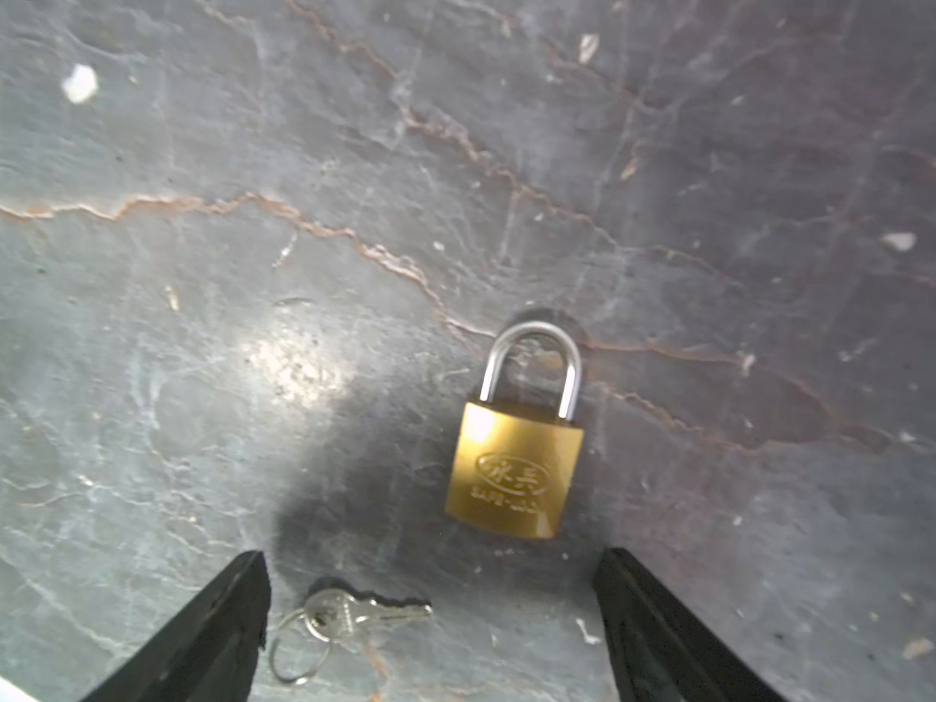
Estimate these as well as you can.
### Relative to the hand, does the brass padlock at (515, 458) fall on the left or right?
right

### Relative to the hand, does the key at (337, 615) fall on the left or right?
left

